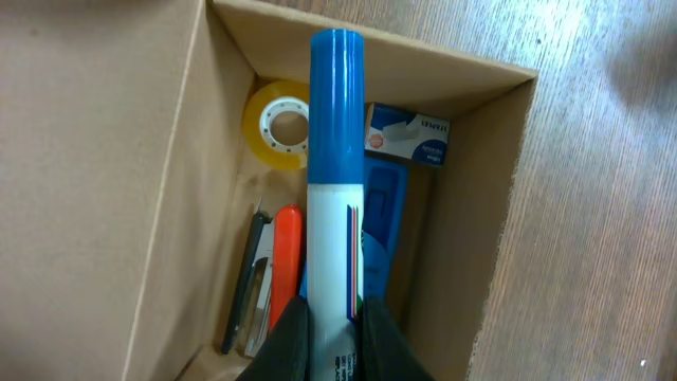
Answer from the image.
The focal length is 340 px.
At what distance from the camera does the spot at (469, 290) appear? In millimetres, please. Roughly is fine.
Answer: 151 mm
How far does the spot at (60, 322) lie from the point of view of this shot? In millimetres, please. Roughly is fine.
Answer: 137 mm
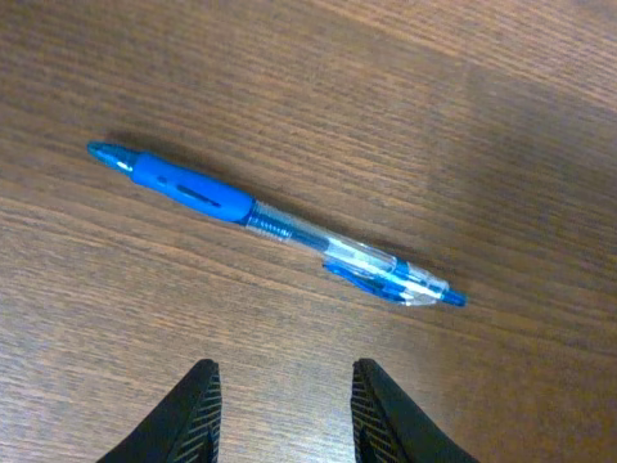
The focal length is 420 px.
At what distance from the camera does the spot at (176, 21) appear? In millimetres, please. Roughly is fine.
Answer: 145 mm
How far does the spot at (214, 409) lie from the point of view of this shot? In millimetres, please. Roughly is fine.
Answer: 87 mm
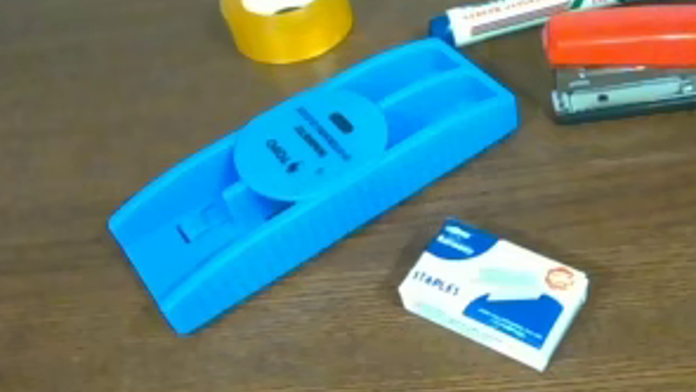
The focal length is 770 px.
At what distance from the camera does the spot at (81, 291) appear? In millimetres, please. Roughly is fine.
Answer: 289 mm
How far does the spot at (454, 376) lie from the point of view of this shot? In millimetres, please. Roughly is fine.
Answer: 230 mm
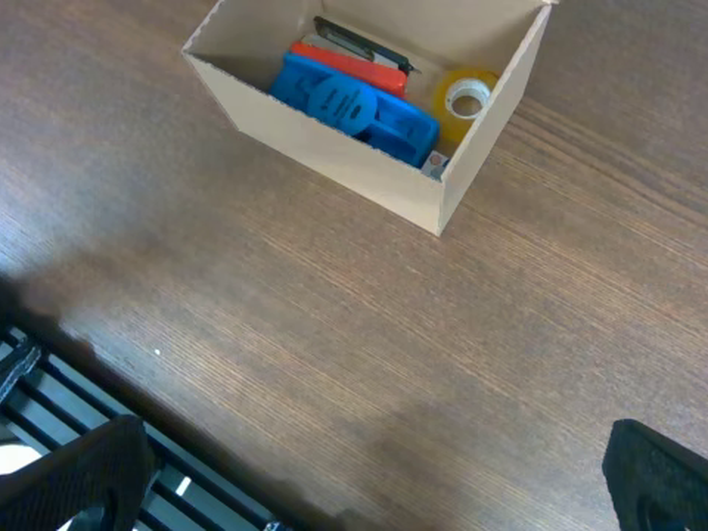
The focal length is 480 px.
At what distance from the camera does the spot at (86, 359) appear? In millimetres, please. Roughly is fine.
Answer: 379 mm
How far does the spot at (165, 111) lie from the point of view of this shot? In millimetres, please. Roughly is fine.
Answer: 423 mm
